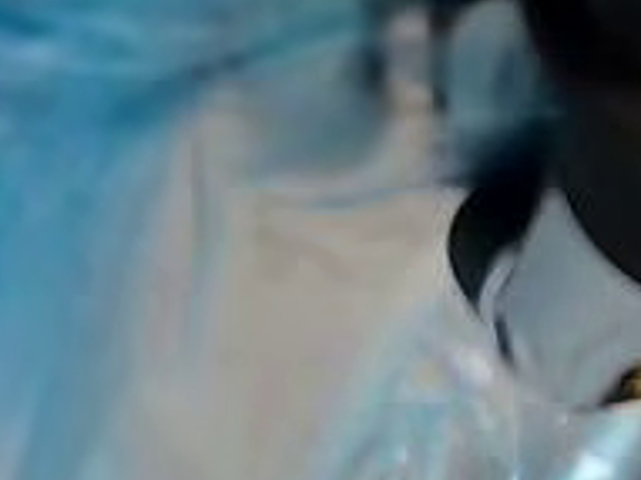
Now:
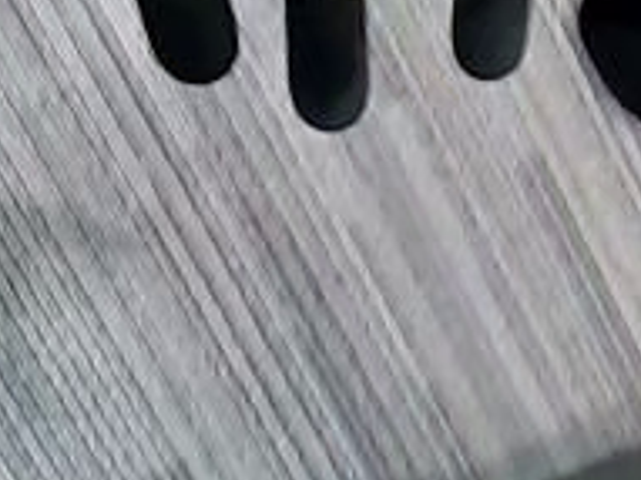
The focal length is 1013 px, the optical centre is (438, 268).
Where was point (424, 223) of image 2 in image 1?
hidden
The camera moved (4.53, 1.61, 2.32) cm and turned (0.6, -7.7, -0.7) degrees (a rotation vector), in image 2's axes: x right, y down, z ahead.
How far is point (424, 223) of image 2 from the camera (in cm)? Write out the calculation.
Match in image 1: hidden, so can't triangulate
Depth by eye ~ 61.4 cm
